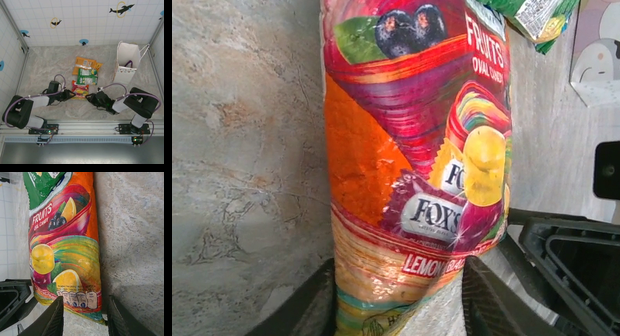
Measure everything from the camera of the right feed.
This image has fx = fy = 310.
Give me the depth of the packet at pixel x=408, y=135. [inches] Maybe 3.1 in.
The spot at x=501, y=223 and the spot at x=599, y=217: which of them is farther from the lens? That would be the spot at x=599, y=217.
Camera distance of the spot at x=213, y=194 (inches)? Estimated at 3.0 in.
Say the depth of the spot at x=335, y=15. [inches] Looks like 2.8 in.
Is the spot at x=487, y=92 or the spot at x=258, y=269 the nearer one? The spot at x=258, y=269 is nearer.
